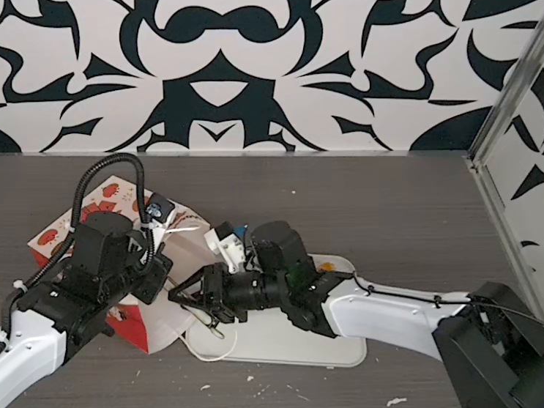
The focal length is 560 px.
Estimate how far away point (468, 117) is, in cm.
119.3
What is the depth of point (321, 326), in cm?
69.9
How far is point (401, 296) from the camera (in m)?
0.606
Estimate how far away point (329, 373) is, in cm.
91.8
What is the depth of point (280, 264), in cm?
73.9
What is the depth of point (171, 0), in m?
1.005
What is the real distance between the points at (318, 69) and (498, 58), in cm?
35.5
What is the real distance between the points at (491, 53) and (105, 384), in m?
0.954
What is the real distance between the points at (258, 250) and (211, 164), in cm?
53.3
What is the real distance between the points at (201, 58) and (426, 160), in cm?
55.8
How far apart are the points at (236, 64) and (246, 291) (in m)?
0.523
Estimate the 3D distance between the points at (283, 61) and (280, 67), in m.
0.020
